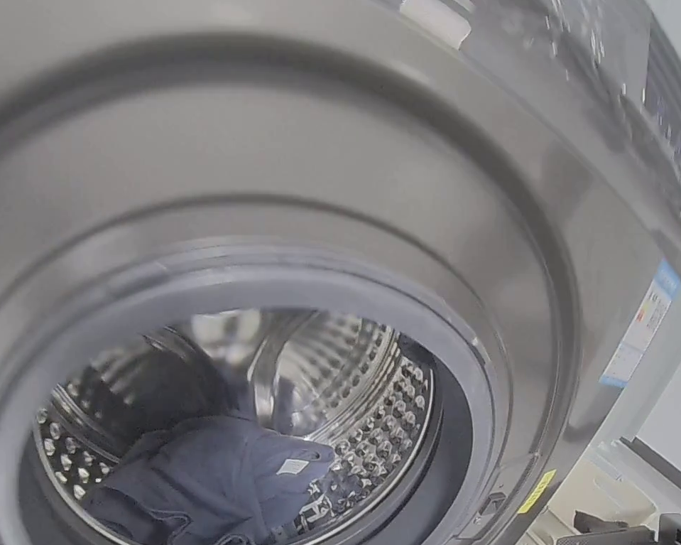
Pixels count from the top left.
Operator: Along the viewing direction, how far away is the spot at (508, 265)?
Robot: ~182mm
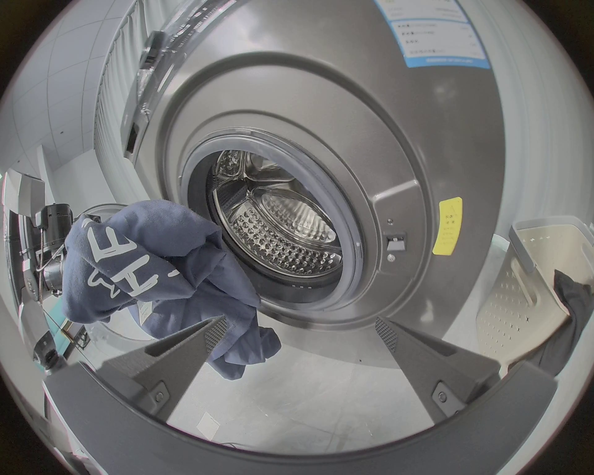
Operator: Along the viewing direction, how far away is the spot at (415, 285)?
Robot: ~151mm
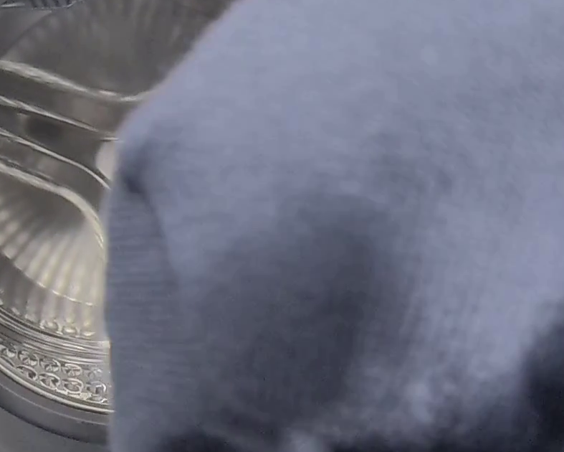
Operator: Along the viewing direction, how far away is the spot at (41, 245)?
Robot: ~381mm
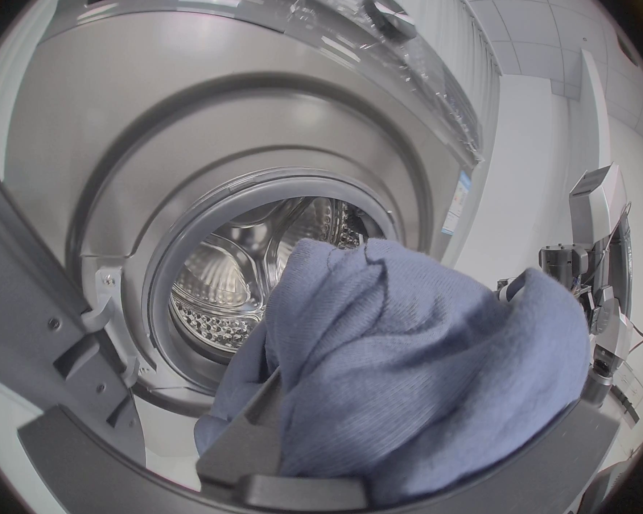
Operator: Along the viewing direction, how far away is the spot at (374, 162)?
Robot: ~175mm
